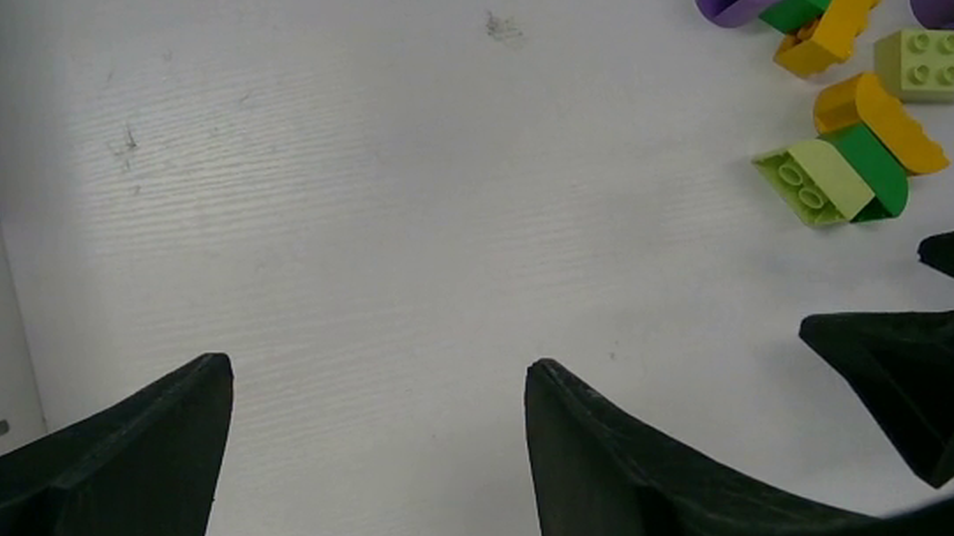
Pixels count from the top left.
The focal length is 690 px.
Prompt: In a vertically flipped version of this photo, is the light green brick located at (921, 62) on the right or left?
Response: right

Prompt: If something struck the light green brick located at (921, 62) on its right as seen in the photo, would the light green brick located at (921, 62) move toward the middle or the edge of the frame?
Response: the middle

